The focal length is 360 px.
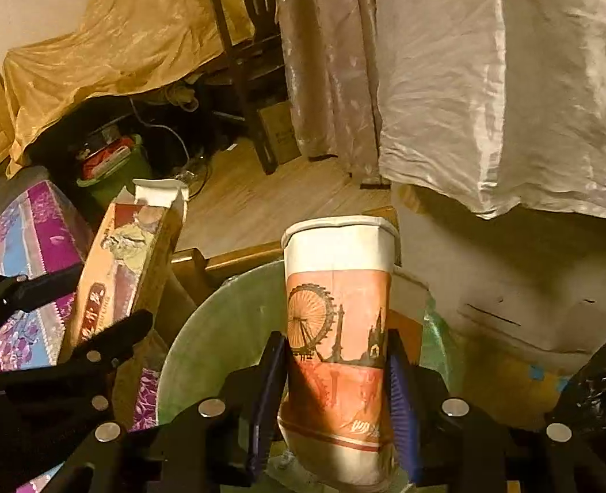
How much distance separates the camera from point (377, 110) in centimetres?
107.1

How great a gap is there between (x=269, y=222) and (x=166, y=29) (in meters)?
0.931

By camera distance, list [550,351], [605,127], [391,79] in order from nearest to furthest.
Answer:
[605,127]
[391,79]
[550,351]

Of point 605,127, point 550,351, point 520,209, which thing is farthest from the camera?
point 550,351

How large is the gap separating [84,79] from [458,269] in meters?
1.502

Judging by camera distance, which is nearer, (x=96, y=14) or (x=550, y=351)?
(x=550, y=351)

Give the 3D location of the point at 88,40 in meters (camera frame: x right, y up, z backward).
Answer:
(-1.052, 0.979, -1.256)

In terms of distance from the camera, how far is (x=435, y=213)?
59.5 cm

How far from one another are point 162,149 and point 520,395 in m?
1.629

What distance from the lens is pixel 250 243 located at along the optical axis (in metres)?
1.236

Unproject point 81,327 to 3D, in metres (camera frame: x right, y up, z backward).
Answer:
(-0.141, -0.050, -0.188)

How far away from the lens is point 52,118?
105.6 cm

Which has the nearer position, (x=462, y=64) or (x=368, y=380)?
(x=368, y=380)

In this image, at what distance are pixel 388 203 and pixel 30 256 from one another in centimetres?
108.0

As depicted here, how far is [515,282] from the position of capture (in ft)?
1.845

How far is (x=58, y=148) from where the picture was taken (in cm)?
122.5

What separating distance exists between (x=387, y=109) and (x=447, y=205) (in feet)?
0.792

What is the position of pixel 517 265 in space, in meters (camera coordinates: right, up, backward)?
(0.373, -0.033, -0.537)

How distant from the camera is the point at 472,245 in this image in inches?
22.92

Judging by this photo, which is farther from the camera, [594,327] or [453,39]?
[594,327]

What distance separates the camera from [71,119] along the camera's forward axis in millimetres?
1242

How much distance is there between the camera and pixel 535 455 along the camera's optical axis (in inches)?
2.21

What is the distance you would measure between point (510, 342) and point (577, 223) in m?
0.377
